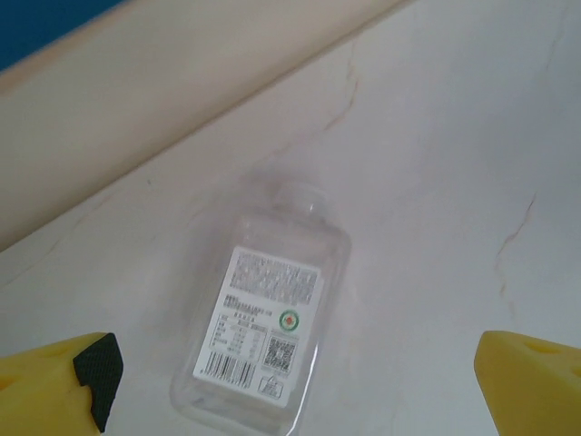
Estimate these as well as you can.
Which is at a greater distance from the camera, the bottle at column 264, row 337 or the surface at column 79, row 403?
The bottle at column 264, row 337.

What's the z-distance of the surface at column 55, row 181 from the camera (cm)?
28.7 cm.

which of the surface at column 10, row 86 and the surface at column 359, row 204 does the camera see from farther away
The surface at column 359, row 204.

